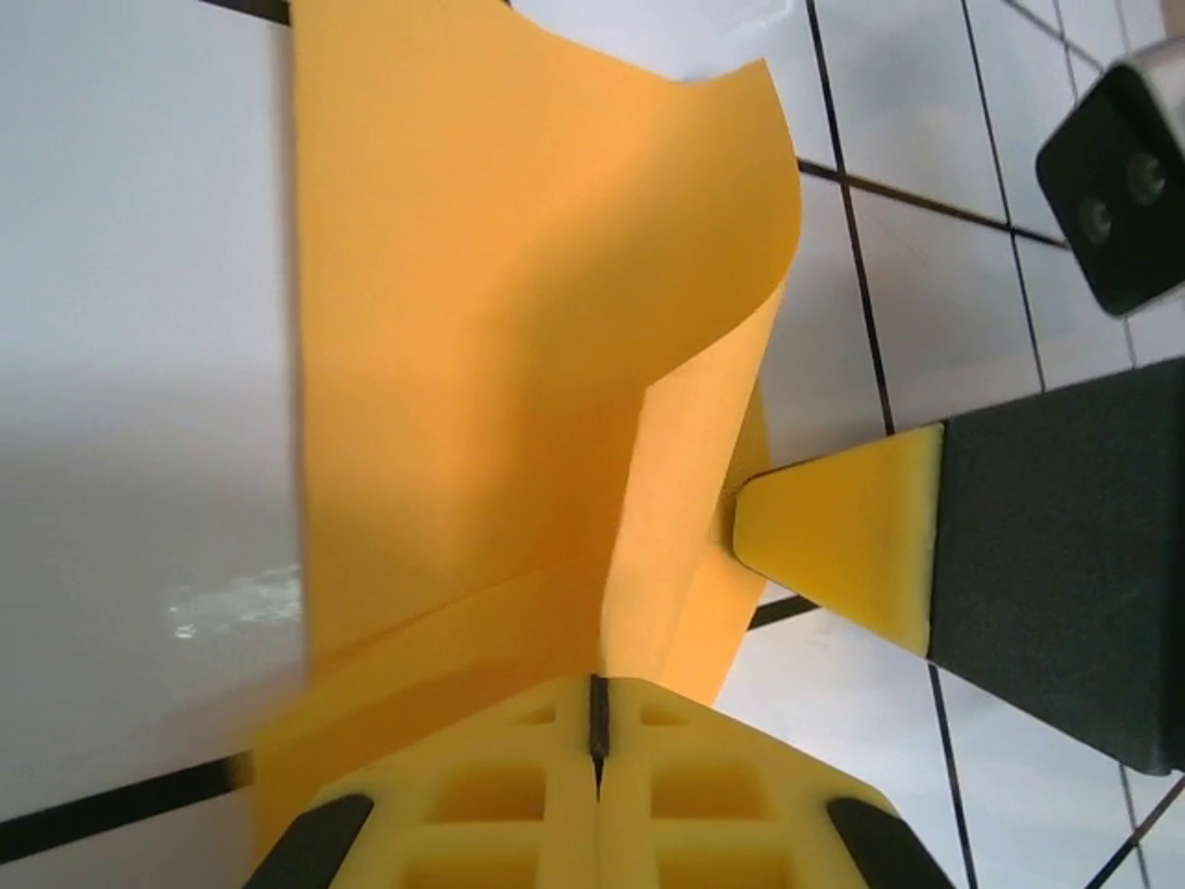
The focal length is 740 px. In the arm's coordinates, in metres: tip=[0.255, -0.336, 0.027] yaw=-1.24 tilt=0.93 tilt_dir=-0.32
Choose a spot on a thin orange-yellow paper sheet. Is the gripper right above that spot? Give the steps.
Thin orange-yellow paper sheet: at (548, 230)
Where the gripper would land: (519, 703)
Offset right in the picture: about 0.002 m
Offset up in the picture: about 0.077 m
Picture right, in the arm's axes = (cos(yaw), sin(yaw)) = (cos(-1.24), sin(-1.24)) = (0.325, -0.946)
Picture up, in the arm's axes = (-sin(yaw), cos(yaw)) = (0.946, 0.325)
Move = offset right * picture right + offset up * picture up = 0.002 * (0.325, -0.946) + 0.077 * (0.946, 0.325) = (0.073, 0.023) m
Goal = tip + move = (0.255, -0.336) + (0.073, 0.023) = (0.328, -0.313) m
Length of the move = sqrt(0.073^2 + 0.023^2) = 0.077 m
Lined up (within 0.02 m)? 0.077 >= 0.02, so no
